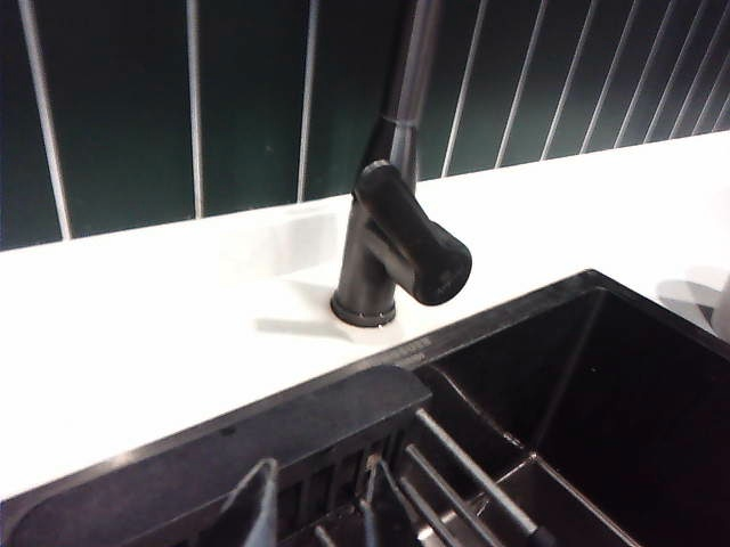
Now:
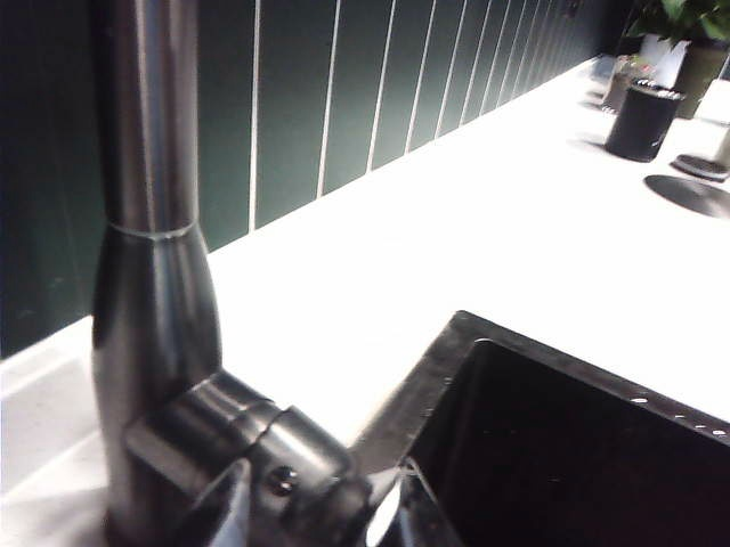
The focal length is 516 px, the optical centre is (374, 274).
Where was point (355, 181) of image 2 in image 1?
[529, 164]
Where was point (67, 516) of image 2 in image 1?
[314, 292]
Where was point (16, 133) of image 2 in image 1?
[340, 81]
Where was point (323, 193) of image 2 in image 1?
[500, 165]
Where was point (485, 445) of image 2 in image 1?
[590, 379]
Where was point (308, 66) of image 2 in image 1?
[504, 70]
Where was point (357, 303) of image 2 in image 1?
[508, 247]
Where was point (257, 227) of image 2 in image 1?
[446, 175]
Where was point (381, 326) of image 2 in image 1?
[521, 263]
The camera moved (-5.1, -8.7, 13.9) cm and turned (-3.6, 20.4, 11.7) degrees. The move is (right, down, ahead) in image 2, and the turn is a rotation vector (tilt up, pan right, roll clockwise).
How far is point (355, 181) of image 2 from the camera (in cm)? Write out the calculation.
Same point in image 1: (529, 164)
Lens distortion: small
Without the rotation = (529, 164) rotated by (3.6, -20.4, -11.7) degrees = (315, 124)
Shift in y = 124 - 181 = -57 px
Pixels from centre = 124 - 274 = -150 px
Depth = (focal length * move down - pixels from centre * move ahead) / shift = (516 * (-8.7) - (-150) * 13.9) / (-57) = (-4489.2 - (-2085)) / (-57) = -2404.2 / (-57) = 42.2 cm
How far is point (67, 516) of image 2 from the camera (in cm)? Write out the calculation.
Same point in image 1: (314, 292)
Lens distortion: small
Without the rotation = (314, 292) rotated by (3.6, -20.4, -11.7) degrees = (115, 293)
Shift in y = 293 - 516 = -223 px
Pixels from centre = 293 - 274 = 19 px
Depth = (focal length * move down - pixels from centre * move ahead) / shift = (516 * (-8.7) - 19 * 13.9) / (-223) = (-4489.2 - 264.1) / (-223) = -4753.3 / (-223) = 21.3 cm
